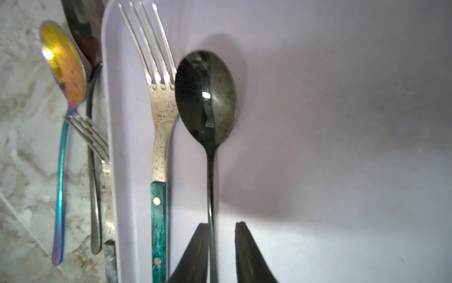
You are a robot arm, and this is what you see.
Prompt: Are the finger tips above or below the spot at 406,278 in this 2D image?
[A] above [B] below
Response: A

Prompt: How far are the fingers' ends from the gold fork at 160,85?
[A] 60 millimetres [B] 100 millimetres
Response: B

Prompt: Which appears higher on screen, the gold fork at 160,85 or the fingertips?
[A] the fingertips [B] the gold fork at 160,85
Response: B

